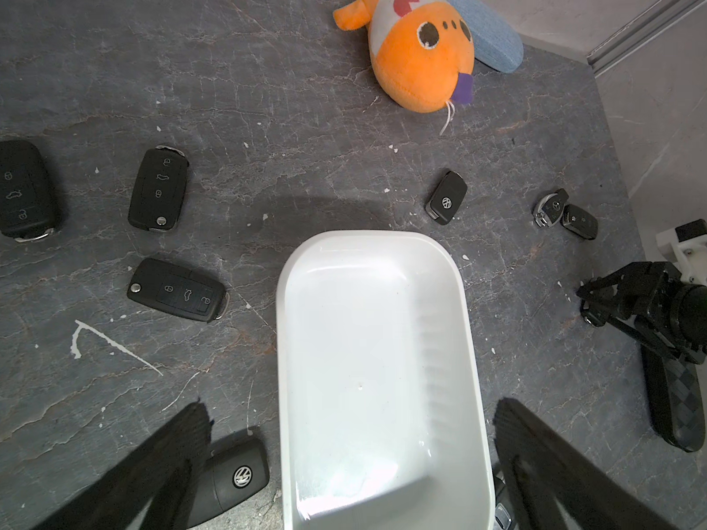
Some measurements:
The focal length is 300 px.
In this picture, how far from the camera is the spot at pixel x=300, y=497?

24.4 cm

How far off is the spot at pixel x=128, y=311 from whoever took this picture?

22.7 cm

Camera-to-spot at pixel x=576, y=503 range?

6.5 cm

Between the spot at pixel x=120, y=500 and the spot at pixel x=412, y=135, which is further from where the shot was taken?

the spot at pixel x=412, y=135

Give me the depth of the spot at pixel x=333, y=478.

25.6 cm

